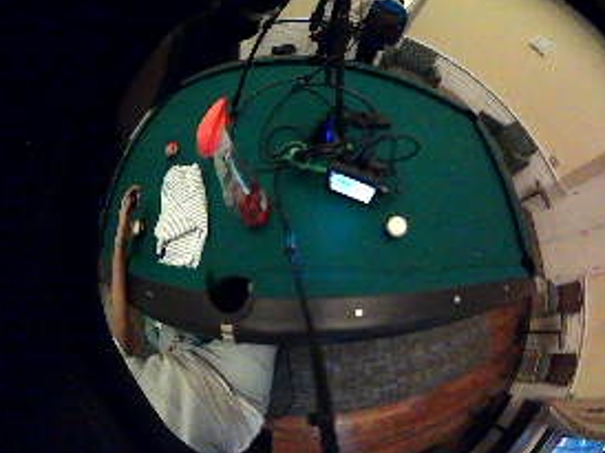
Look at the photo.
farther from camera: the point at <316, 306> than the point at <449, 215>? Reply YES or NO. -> NO
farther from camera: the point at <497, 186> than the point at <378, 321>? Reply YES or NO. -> YES
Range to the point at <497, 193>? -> 403 mm
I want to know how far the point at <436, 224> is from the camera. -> 399 mm
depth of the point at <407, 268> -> 372 mm
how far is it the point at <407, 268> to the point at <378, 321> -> 153 mm
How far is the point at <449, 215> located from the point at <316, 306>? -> 449 mm
